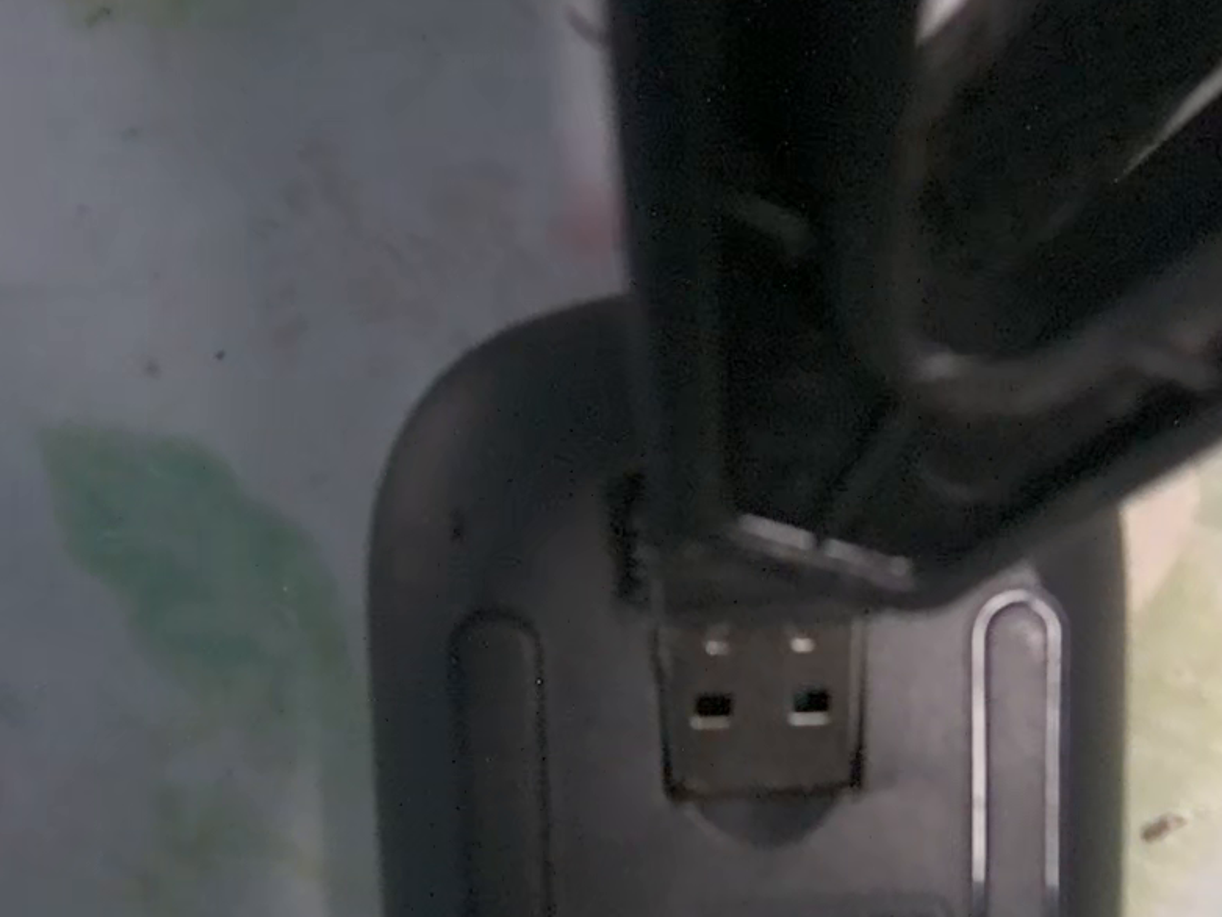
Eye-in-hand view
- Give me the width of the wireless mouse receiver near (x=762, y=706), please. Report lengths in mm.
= 12
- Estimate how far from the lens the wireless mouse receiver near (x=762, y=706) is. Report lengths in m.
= 0.068
